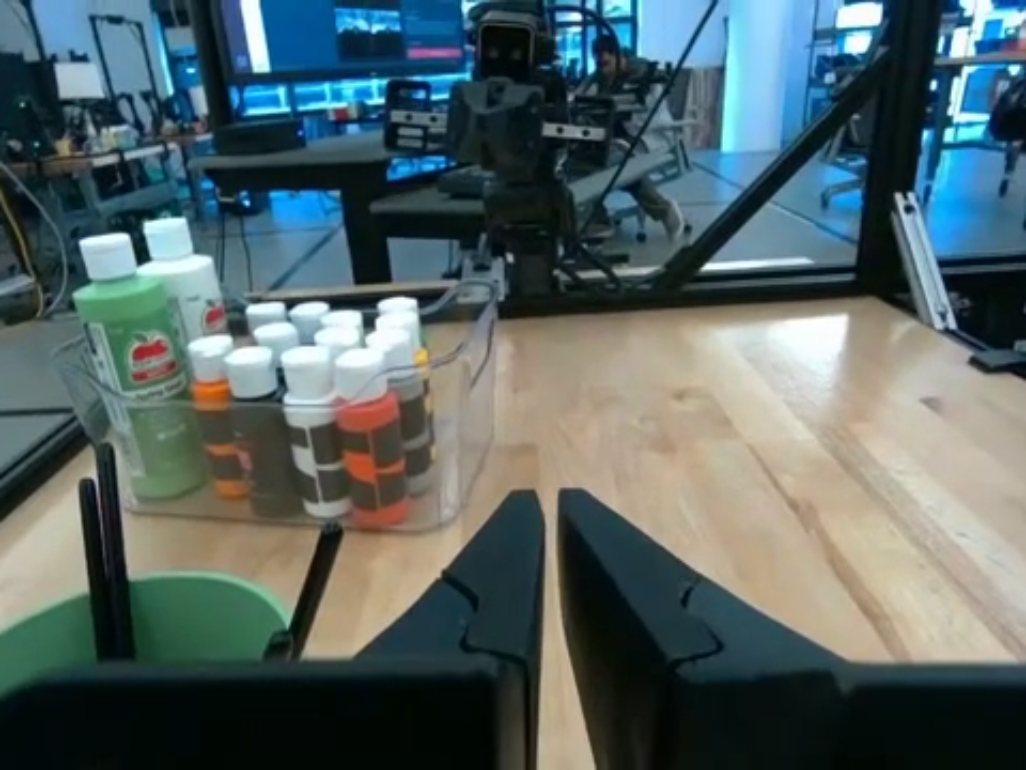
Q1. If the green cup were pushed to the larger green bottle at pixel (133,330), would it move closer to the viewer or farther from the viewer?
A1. Farther

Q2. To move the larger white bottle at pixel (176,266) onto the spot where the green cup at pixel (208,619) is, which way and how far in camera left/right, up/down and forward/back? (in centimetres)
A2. Right by 12.7cm, down by 13.8cm, back by 27.2cm

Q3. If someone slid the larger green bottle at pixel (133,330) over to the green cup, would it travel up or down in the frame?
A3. Down

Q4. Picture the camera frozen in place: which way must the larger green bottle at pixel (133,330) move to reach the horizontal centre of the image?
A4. Right

